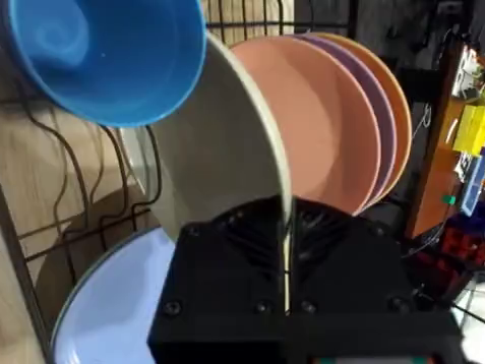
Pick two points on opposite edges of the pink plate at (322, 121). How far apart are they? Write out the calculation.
Real span ≈ 15.2 cm
Edges: (283, 36), (359, 211)
Apparent span = √((359 - 283)² + (211 - 36)²) = 191 px
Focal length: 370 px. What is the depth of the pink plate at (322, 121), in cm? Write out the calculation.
Distance = focal length · real span / apparent span = 370 · 15.2 / 191 = 29.4 cm
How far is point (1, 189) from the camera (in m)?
0.253
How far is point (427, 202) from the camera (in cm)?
137.4
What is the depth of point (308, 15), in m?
1.732
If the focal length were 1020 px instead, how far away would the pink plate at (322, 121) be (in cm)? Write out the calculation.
Distance = focal length · real span / apparent span = 1020 · 15.2 / 191 = 81.2 cm
